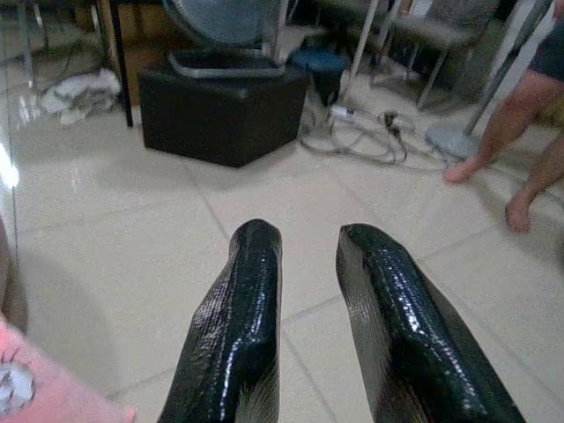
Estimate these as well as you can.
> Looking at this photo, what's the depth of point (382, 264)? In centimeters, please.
7.1 centimeters
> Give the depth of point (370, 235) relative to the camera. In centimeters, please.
8.3 centimeters
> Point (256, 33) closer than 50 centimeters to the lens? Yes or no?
no
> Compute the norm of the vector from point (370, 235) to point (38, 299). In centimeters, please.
97.6 centimeters
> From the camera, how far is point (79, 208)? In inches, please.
40.8 inches
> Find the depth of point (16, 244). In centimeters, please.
91.9 centimeters
